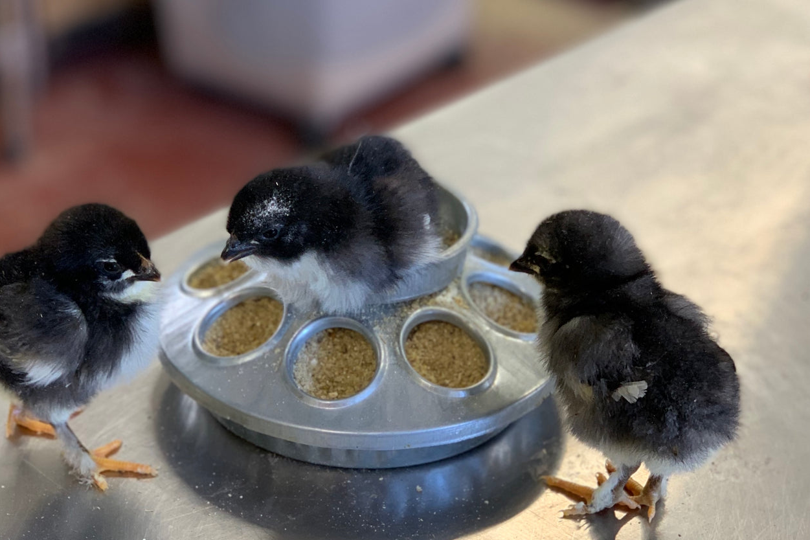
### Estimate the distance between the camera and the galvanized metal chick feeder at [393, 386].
48.8 cm.

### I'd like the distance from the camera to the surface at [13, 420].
52.1 cm.

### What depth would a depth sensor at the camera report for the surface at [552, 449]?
52.0 cm.

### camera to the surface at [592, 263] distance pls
47.0 cm.

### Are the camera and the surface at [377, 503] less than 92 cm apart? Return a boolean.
True

